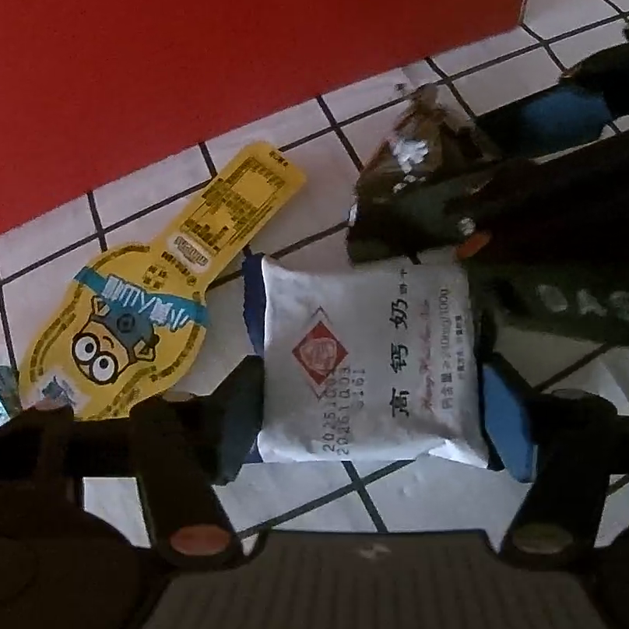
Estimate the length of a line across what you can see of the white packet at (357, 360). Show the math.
Actual size ≈ 5.1 cm
Opposite edges: (264, 359), (474, 363)
Size in pixels = √((474 − 264)² + (363 − 359)²) = 210 px
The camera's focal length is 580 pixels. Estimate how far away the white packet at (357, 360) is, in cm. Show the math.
Depth = focal length × actual size ÷ size in pixels = 580 × 5.1 ÷ 210 = 14.1 cm
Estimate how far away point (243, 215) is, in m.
0.184
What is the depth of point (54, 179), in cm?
18.6
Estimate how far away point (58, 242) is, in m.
0.194
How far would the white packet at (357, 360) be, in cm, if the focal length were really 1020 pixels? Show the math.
Depth = focal length × actual size ÷ size in pixels = 1020 × 5.1 ÷ 210 = 24.8 cm
